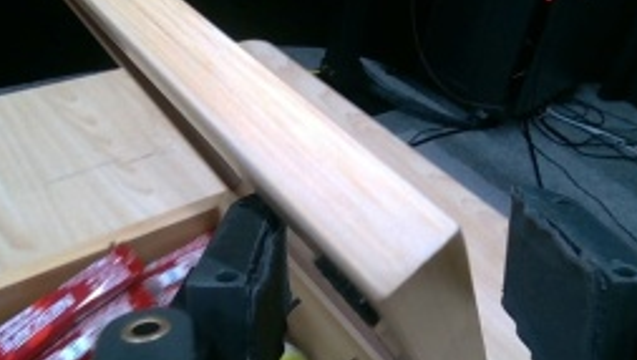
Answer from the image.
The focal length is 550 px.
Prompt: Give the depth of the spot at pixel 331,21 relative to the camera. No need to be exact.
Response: The distance between the lens and the spot at pixel 331,21 is 1733 mm.

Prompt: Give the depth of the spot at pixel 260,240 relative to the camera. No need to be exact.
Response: The distance between the lens and the spot at pixel 260,240 is 82 mm.

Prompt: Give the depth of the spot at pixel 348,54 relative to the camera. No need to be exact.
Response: The distance between the lens and the spot at pixel 348,54 is 1759 mm.

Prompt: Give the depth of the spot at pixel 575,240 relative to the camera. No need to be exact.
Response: The distance between the lens and the spot at pixel 575,240 is 76 mm.

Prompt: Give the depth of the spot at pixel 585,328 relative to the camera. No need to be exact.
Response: The distance between the lens and the spot at pixel 585,328 is 71 mm.

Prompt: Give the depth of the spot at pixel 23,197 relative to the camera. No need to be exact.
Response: The distance between the lens and the spot at pixel 23,197 is 451 mm.

